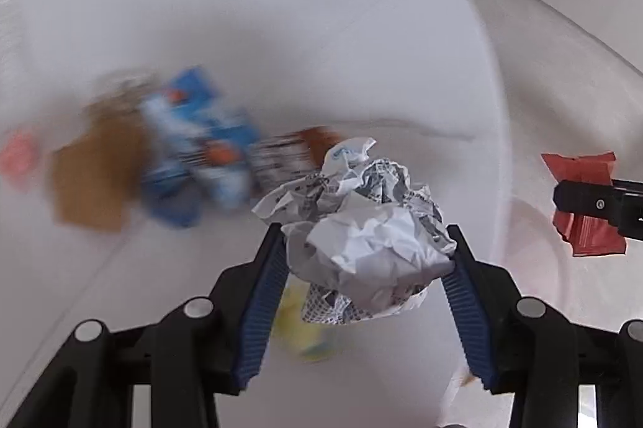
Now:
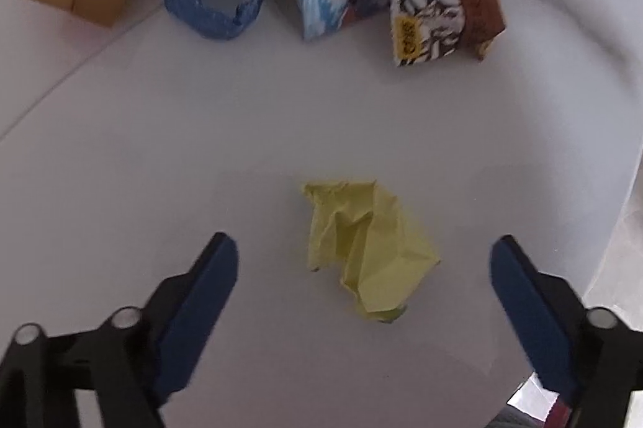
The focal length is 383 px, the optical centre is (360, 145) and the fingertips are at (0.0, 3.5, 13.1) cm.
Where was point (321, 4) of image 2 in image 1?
[232, 196]
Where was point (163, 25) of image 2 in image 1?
[150, 225]
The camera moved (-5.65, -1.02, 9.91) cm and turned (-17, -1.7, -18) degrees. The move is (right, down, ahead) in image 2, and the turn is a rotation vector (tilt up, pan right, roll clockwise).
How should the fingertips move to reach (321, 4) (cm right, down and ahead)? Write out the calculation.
Match in image 1: (232, 196)
Lens distortion: too large to triangulate
Depth ≈ 13.6 cm
Right of the camera ≈ -1.5 cm
Down from the camera ≈ -5.3 cm
From the fingertips = (right, down, depth) - fingertips = (-1.5, -5.3, 13.6) - (0.0, 3.5, 13.1) = (-1.5, -8.8, 0.5) cm
Between the fingers? no
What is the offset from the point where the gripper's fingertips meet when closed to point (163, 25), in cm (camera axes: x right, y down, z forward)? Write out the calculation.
Match in image 1: (150, 225)
Lens distortion: too large to triangulate
Depth ≈ 13.9 cm
Right of the camera ≈ -8.2 cm
Down from the camera ≈ -5.0 cm
From the fingertips = (right, down, depth) - fingertips = (-8.2, -5.0, 13.9) - (0.0, 3.5, 13.1) = (-8.2, -8.5, 0.8) cm
Between the fingers? no
